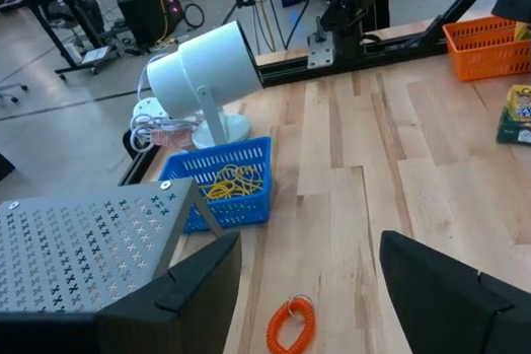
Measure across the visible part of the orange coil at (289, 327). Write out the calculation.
Physical size ≈ 4.1 cm
Endpoints: (272, 316), (309, 341)
Apparent size = √((309 − 272)² + (341 − 316)²) = 45 px
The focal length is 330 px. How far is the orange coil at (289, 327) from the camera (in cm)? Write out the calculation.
Distance from the camera = focal length × physical size ÷ apparent size = 330 × 4.1 ÷ 45 = 30.1 cm
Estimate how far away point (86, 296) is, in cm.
21.6
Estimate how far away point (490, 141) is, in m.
0.415
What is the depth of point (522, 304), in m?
0.061
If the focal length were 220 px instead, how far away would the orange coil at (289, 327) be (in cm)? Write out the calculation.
Distance from the camera = focal length × physical size ÷ apparent size = 220 × 4.1 ÷ 45 = 20.0 cm
